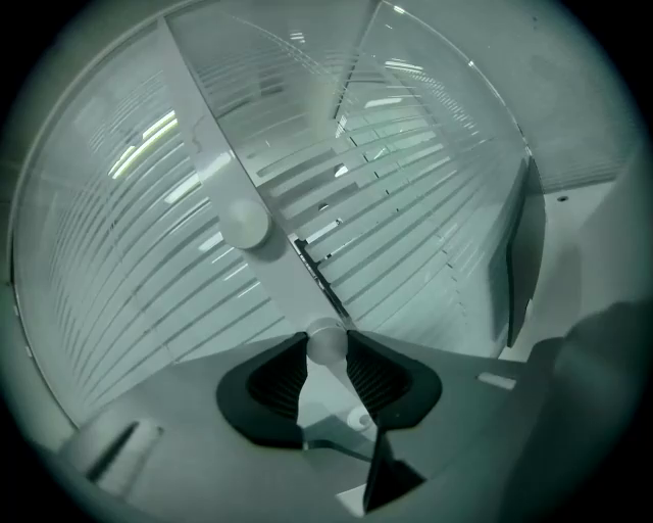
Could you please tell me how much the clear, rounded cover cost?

Sorry, I can't tell its price.

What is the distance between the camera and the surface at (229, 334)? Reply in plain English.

Depth: 5in.

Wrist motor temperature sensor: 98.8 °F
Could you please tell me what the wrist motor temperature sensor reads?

The wrist motor temperature sensor reads 98.8 °F.

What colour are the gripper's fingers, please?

They are black.

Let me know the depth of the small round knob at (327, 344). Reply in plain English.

Maybe 4in.

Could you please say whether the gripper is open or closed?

It is partly open.

